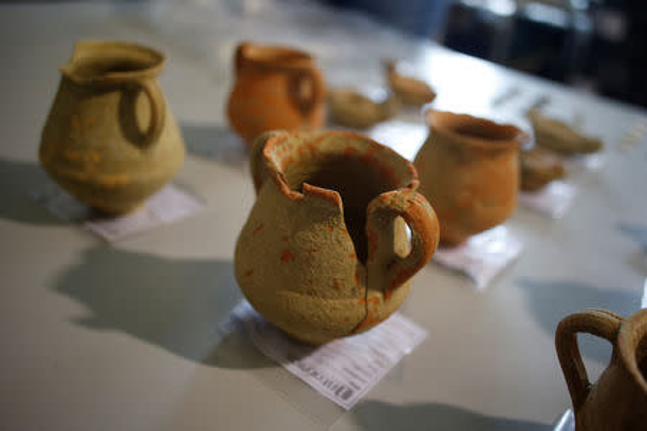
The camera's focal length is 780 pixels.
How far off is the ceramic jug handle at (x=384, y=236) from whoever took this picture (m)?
0.439 m
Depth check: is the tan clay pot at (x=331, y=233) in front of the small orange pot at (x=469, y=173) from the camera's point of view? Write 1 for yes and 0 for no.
1
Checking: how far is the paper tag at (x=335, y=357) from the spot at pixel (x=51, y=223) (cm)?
23.6 cm
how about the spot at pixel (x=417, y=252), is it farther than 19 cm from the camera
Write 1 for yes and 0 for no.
1
